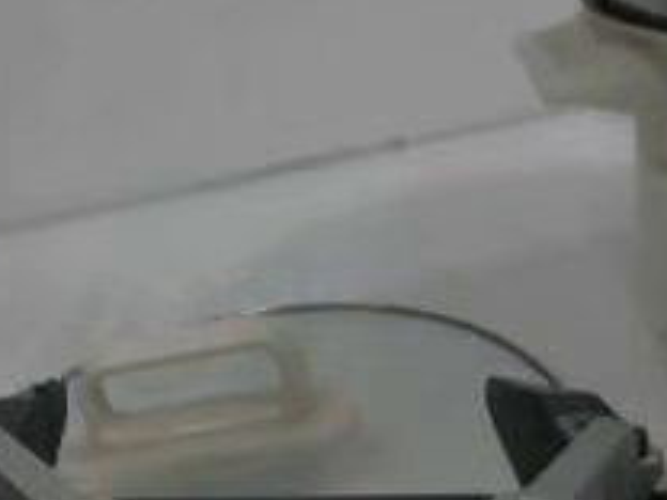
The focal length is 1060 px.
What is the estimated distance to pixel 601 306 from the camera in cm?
49.9

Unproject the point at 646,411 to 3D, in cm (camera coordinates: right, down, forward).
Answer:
(11.7, 6.0, 42.0)

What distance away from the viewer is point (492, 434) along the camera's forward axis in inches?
16.74

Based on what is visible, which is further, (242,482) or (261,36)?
(261,36)

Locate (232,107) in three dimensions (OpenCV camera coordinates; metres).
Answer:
(-0.074, -0.102, 0.746)

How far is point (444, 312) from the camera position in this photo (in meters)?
0.522

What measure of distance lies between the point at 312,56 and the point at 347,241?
0.173m

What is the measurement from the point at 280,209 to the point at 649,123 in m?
0.335

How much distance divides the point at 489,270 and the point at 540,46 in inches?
6.00

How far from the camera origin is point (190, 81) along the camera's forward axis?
738 millimetres

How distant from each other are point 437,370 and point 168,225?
11.52 inches

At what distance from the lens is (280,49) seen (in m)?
0.731

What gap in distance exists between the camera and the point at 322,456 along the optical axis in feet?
1.416

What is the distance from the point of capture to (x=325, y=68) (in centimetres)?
73.8

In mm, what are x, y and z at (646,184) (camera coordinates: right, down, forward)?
(120, -27, 423)

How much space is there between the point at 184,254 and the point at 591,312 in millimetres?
265

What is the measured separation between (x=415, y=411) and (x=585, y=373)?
2.83 inches

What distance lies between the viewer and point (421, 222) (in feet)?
2.051

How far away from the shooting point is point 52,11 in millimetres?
715

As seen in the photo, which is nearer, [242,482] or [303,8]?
[242,482]
